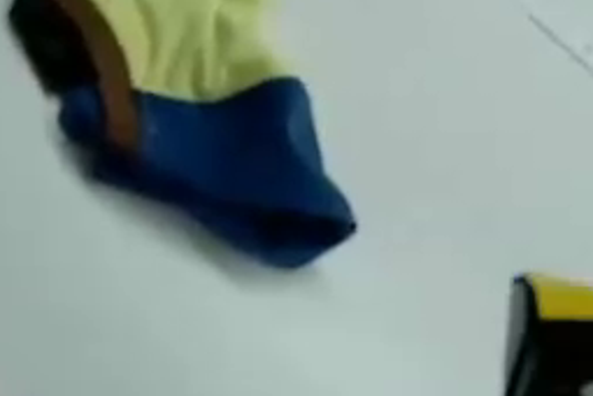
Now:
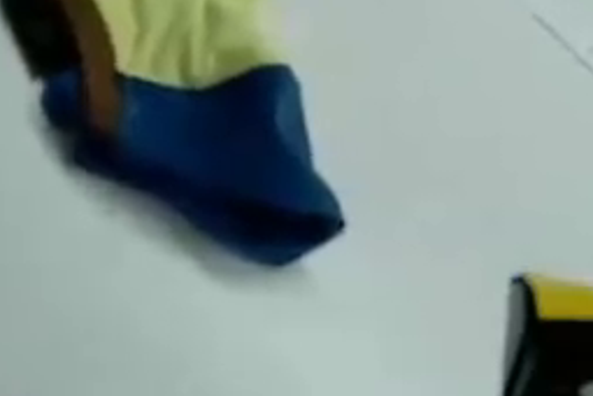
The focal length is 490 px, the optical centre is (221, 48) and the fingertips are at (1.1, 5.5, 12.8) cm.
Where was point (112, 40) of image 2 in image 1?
[126, 57]
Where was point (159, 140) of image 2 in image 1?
[177, 155]
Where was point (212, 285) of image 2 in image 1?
[227, 289]
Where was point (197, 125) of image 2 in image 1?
[213, 139]
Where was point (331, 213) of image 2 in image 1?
[343, 216]
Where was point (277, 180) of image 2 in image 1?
[291, 188]
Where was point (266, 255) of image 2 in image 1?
[280, 258]
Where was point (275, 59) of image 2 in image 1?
[285, 71]
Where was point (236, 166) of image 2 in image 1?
[251, 177]
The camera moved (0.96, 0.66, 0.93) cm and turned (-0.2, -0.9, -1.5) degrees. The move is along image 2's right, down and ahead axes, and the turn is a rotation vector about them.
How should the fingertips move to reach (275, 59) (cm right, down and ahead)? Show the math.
Same point in image 1: (285, 71)
Lens distortion: small
Corrected for the turn = (285, 71) rotated by (0.2, 0.9, 1.5) degrees = (292, 71)
Shift in x = 292 - 275 = 17 px
Pixels from centre = 292 - 221 = 71 px
Depth = (focal length * move right - pixels from centre * move ahead) / shift = (490 * 0.96 - 71 * 0.93) / 17 = (470.4 - 66.03) / 17 = 404.37 / 17 = 23.8 cm
Right of the camera = (x - centre x) * depth / focal length = (275 - 221) * 23.8 / 490 = 2.6 cm
Down from the camera = (y - centre y) * depth / focal length = (59 - 48) * 23.8 / 490 = 0.5 cm
From the fingertips = (right, down, depth) - fingertips = (2.6, 0.5, 23.8) - (1.1, 5.5, 12.8) = (1.5, -5.0, 11.0) cm
Is that point where the fingertips would close? no
